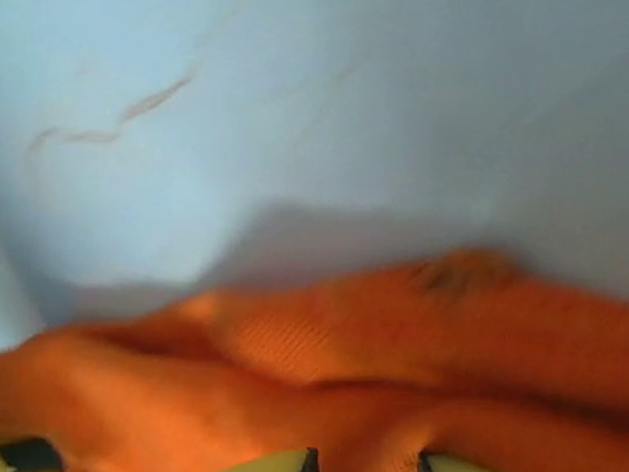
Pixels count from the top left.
Prompt: please estimate depth for the spot at (522, 466)
Response: 7.5 cm

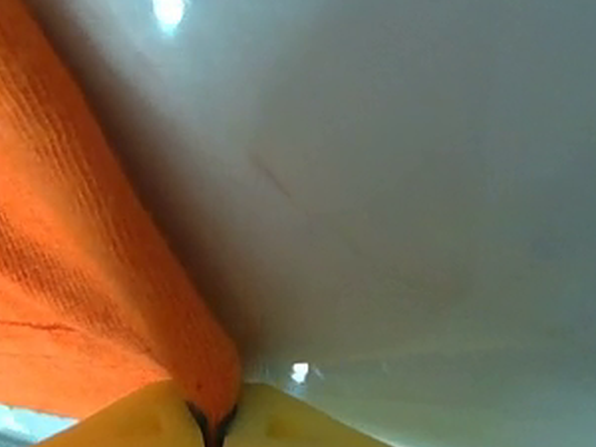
Prompt: please estimate depth for the spot at (304, 211)
Response: 7.8 cm

